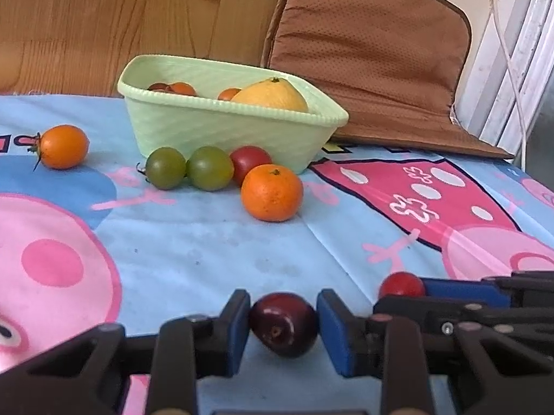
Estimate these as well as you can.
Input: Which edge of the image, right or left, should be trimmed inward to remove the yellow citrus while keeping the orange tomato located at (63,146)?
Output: Right.
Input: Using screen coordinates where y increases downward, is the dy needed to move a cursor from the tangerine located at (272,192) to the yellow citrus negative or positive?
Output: Negative.
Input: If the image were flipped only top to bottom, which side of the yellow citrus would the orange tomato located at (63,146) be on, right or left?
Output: Left.
